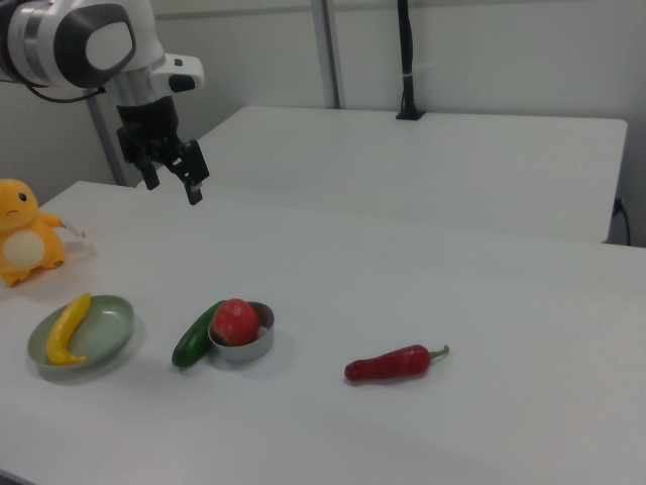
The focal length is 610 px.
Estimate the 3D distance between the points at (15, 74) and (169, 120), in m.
0.197
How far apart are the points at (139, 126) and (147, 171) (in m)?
0.126
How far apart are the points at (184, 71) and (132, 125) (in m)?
0.105
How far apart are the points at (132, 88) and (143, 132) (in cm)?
6.8
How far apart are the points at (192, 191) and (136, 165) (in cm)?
10.7
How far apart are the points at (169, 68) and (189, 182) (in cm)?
16.4
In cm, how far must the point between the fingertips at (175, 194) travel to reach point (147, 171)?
5.5
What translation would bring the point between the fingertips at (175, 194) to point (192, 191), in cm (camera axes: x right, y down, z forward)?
3.6, -0.1, -4.5
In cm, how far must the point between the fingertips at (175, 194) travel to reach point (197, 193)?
5.9
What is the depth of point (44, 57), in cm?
67.4
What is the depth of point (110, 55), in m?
0.705
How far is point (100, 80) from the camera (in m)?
0.712
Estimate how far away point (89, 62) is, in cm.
68.3
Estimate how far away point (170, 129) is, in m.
0.850
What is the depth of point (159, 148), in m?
0.872
